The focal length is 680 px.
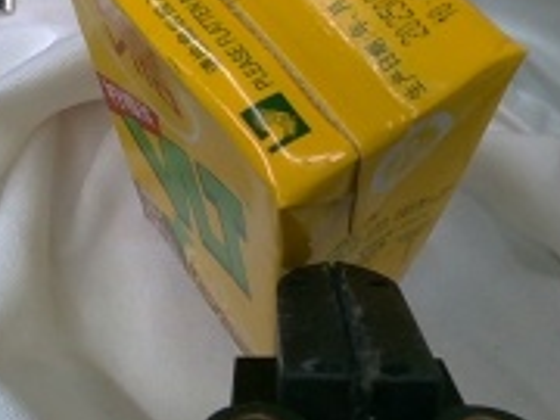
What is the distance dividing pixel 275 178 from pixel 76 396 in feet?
0.339

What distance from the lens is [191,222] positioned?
124mm

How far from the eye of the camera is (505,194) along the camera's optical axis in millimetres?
187

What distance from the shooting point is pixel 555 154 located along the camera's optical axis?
0.183 metres

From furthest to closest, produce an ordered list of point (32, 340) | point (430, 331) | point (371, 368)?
point (430, 331) > point (32, 340) > point (371, 368)

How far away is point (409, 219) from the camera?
98mm

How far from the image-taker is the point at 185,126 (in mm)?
101

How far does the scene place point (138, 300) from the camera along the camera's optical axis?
0.181 m

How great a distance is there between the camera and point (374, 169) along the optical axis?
9.1 cm

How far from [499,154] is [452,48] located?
10.5 cm

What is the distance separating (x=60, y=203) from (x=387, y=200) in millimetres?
124

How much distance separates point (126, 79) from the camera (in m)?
0.113

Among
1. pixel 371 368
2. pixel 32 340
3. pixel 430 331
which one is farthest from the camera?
pixel 430 331

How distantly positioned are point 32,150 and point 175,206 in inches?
2.71

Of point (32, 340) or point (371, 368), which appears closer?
point (371, 368)

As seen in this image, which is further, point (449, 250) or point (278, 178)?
point (449, 250)

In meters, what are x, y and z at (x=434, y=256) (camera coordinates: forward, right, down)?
(0.186, 0.042, 0.013)

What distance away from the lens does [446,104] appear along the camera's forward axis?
0.291 feet

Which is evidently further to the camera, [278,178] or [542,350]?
[542,350]

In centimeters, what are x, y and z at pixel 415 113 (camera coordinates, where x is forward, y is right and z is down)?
(8.6, 1.7, -1.2)

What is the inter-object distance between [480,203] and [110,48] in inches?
4.72

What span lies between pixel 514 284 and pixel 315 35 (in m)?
0.117

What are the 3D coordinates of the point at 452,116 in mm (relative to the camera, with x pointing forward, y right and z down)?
(94, 23, -12)
